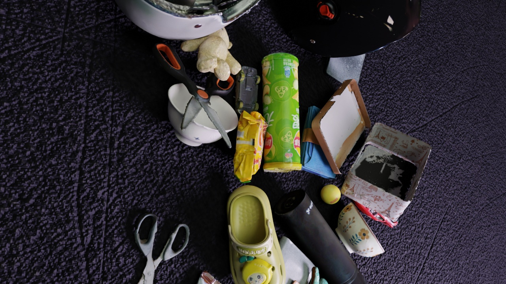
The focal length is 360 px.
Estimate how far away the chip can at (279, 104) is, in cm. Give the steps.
Edges: (280, 52), (282, 172)
Real size parallel to the image plane ~ 22.4 cm
Size in the image = sqrt((282 - 280)**2 + (172 - 52)**2) = 120 px
Depth = focal length * real size / size in the image = 360 * 22.4 / 120 = 67.2 cm
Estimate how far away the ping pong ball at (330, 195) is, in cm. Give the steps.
Edges: (320, 194), (341, 194)
Real size parallel to the image plane ~ 4.3 cm
Size in the image = 341 - 320 = 21 px
Depth = focal length * real size / size in the image = 360 * 4.3 / 21 = 73.7 cm
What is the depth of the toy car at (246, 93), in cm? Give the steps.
Edges: (250, 67), (248, 112)
Real size parallel to the image plane ~ 8.3 cm
Size in the image = sqrt((250 - 248)**2 + (112 - 67)**2) = 45 px
Depth = focal length * real size / size in the image = 360 * 8.3 / 45 = 66.4 cm
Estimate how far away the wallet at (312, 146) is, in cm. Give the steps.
Edges: (311, 106), (329, 178)
Real size parallel to the image plane ~ 15.6 cm
Size in the image = sqrt((329 - 311)**2 + (178 - 106)**2) = 74 px
Depth = focal length * real size / size in the image = 360 * 15.6 / 74 = 75.9 cm
